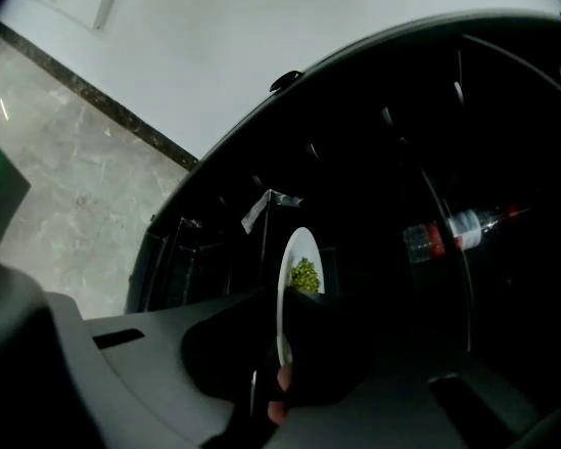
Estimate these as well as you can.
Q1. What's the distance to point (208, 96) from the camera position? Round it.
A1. Approximately 31 cm

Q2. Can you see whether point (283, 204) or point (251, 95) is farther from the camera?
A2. Point (251, 95)

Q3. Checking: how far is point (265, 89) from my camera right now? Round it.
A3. Approximately 30 cm

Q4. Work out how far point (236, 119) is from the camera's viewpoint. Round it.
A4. Approximately 37 cm

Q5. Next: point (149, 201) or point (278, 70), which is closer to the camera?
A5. Point (278, 70)

